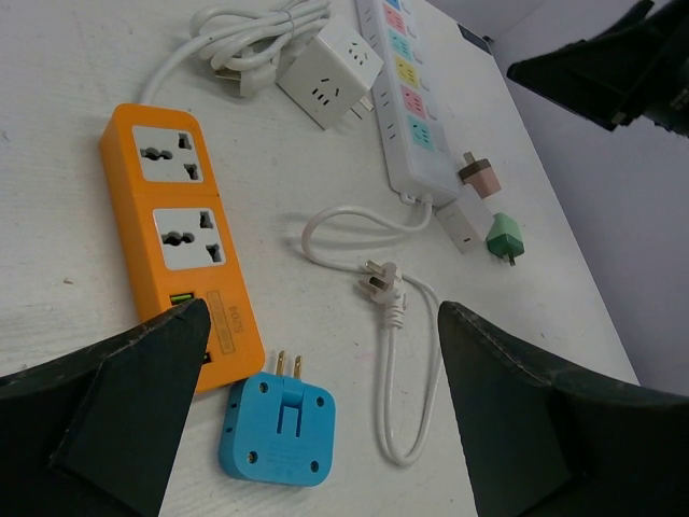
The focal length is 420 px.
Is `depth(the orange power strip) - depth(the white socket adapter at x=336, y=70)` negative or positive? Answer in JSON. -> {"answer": "negative"}
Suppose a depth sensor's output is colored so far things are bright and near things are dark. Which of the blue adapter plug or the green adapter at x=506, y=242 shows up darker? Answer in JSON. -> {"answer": "the blue adapter plug"}
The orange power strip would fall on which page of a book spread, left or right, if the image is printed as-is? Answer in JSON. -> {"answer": "left"}
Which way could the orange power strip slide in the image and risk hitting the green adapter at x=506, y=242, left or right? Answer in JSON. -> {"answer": "right"}
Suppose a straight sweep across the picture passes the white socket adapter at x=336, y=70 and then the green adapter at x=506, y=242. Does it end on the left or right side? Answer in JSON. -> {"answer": "right"}
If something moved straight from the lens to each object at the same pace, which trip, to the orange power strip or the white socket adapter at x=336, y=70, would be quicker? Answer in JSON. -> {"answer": "the orange power strip"}
